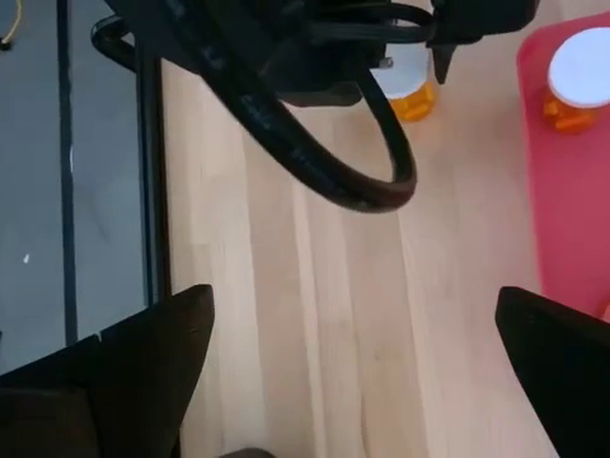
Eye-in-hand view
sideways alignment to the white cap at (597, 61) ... right by 161 millimetres
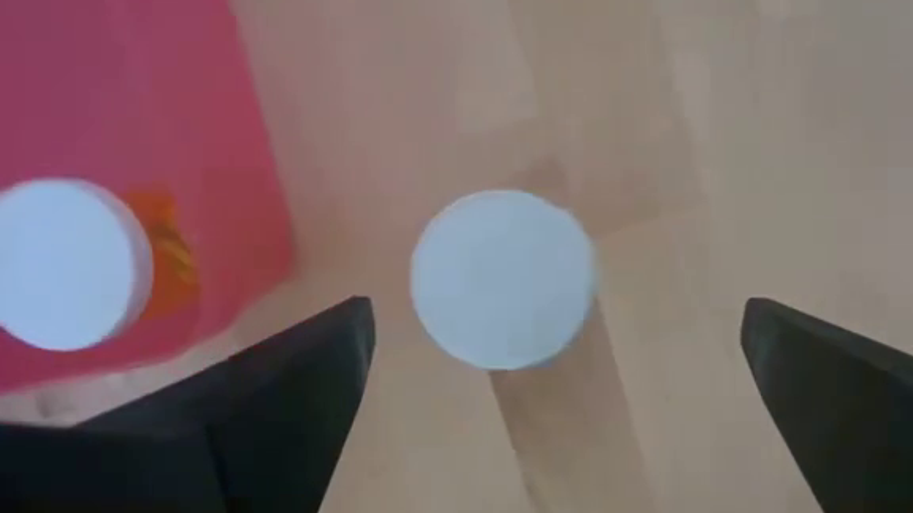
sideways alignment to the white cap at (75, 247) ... left by 125 millimetres
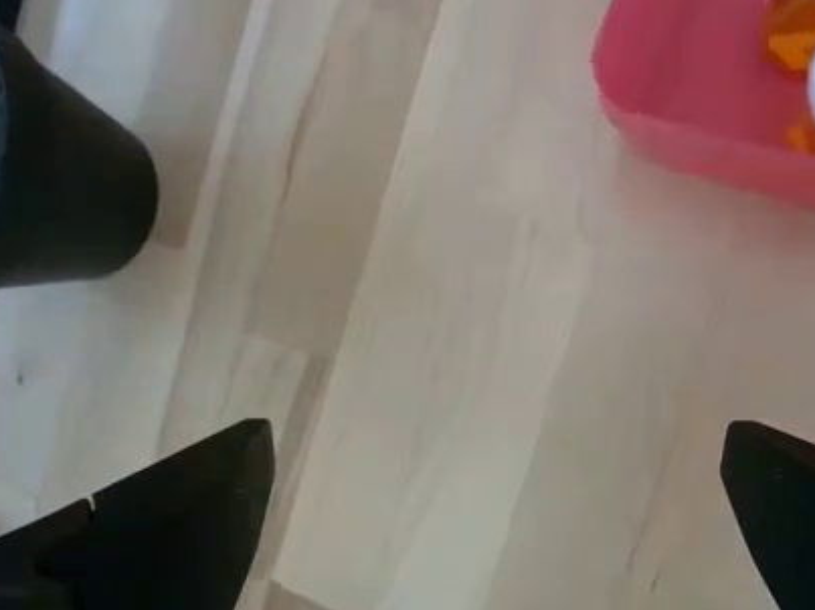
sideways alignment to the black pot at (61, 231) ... left by 154 millimetres
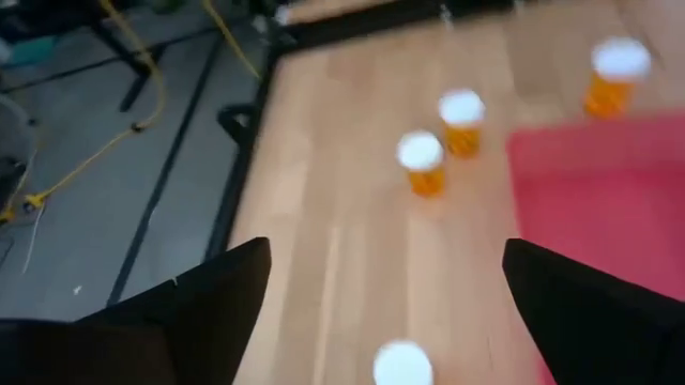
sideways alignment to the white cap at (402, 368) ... right by 34 millimetres
